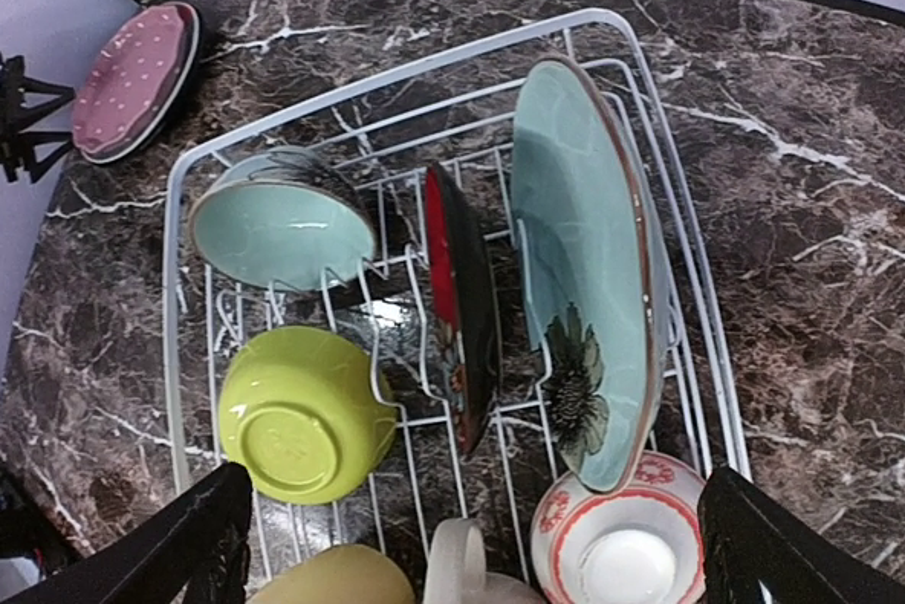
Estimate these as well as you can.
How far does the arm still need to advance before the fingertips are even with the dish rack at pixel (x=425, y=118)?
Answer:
Around 34.6 centimetres forward.
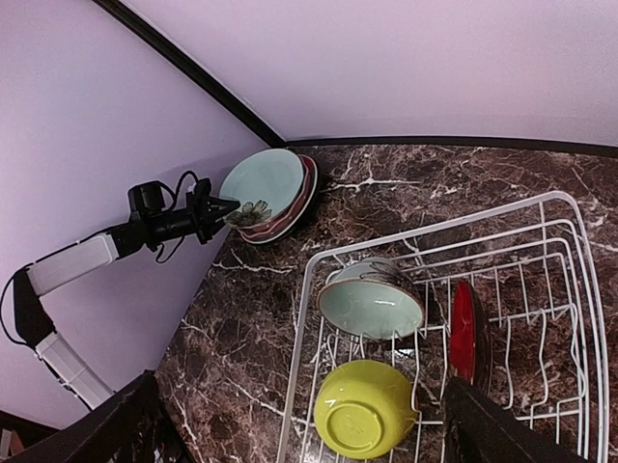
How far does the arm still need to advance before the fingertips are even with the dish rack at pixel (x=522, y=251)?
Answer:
Around 23.4 centimetres forward.
